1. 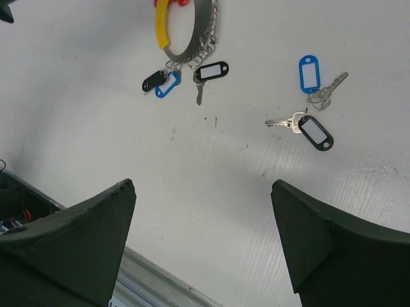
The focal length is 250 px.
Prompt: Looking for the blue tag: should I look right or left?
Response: right

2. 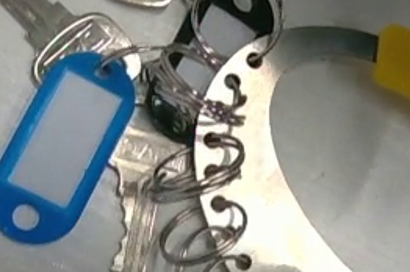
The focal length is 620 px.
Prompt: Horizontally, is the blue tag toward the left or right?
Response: left

